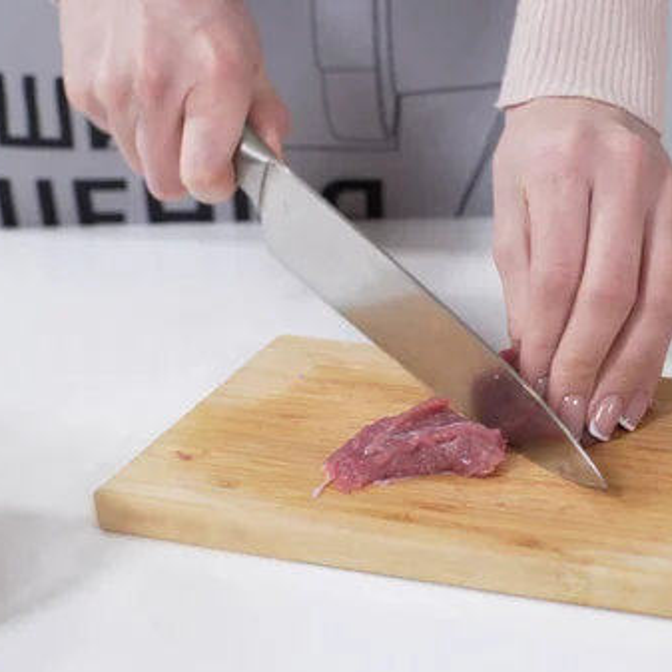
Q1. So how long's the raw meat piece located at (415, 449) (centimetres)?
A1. About 7.3 cm.

